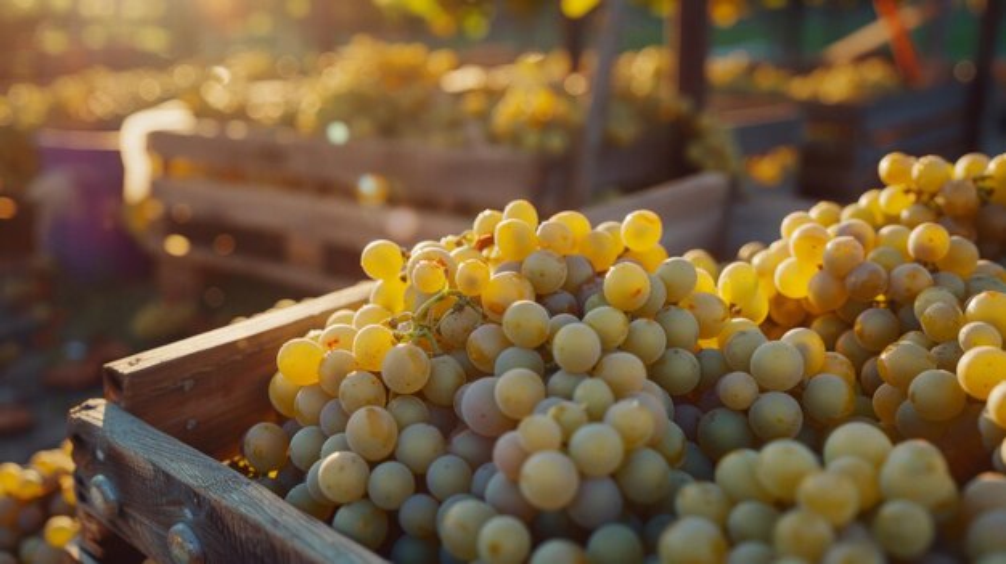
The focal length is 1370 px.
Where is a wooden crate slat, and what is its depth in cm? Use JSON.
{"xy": [304, 214], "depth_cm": 141.3}
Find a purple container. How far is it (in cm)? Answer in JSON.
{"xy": [85, 206], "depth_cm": 173.8}
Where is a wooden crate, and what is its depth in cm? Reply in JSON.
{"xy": [322, 211], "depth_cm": 139.3}
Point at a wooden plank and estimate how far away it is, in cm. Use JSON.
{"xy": [367, 158], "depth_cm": 137.5}
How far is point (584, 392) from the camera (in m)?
0.713
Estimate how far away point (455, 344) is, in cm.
76.5
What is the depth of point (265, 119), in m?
1.507
